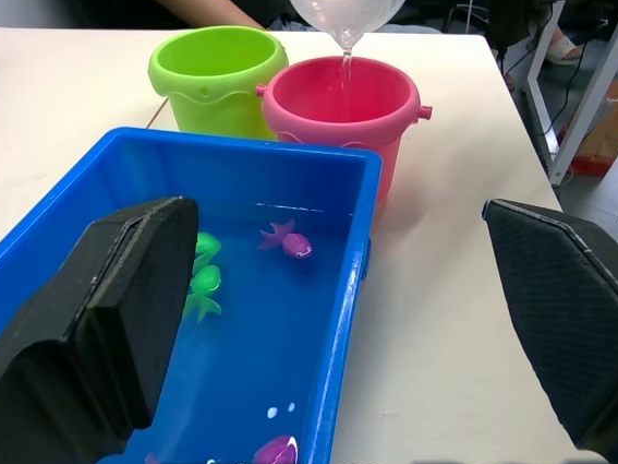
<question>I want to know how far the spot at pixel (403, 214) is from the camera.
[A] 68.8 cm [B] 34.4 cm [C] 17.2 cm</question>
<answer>B</answer>
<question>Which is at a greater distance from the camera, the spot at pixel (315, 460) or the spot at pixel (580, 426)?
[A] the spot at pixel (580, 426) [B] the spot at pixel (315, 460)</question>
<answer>B</answer>
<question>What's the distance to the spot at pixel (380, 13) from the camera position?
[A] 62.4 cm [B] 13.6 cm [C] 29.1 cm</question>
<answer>C</answer>
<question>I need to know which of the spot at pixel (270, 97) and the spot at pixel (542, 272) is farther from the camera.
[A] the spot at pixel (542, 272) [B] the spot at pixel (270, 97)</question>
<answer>B</answer>
